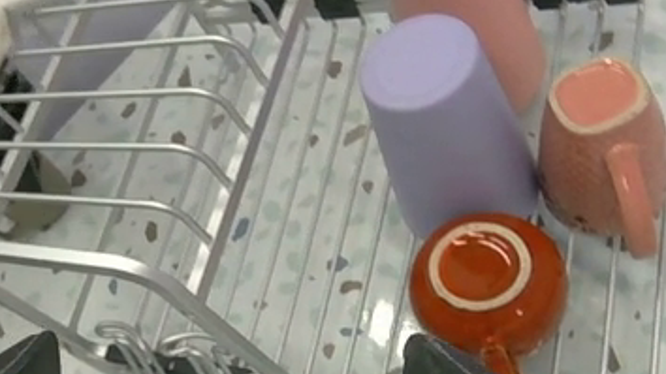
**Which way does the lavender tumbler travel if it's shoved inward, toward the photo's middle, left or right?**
Left.

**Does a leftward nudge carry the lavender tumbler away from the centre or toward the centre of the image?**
Toward the centre.

